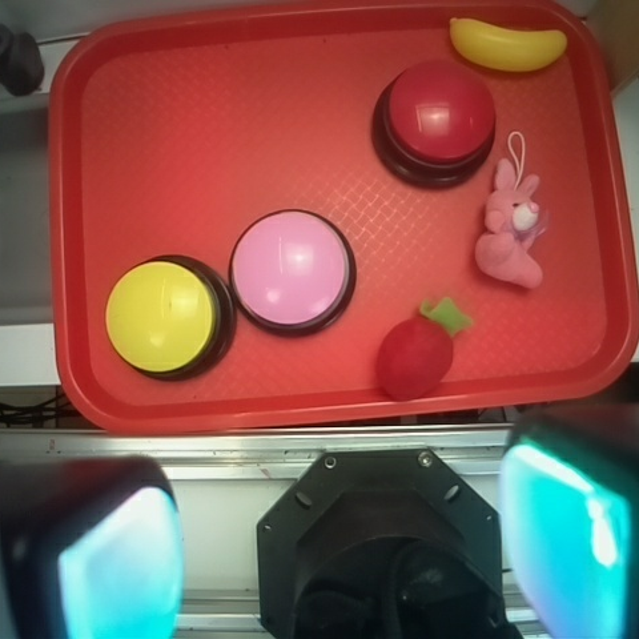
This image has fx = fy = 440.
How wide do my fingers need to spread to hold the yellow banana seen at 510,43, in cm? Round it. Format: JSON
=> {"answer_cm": 3}
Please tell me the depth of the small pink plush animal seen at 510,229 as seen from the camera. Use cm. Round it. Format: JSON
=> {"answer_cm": 29}
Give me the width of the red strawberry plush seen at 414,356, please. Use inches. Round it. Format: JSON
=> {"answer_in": 2}
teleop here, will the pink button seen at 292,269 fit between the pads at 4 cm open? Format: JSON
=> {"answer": false}
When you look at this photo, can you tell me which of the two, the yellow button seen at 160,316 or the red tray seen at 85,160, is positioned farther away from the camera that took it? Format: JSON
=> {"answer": "red tray"}
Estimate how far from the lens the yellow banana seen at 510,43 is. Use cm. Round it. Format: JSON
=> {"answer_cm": 31}
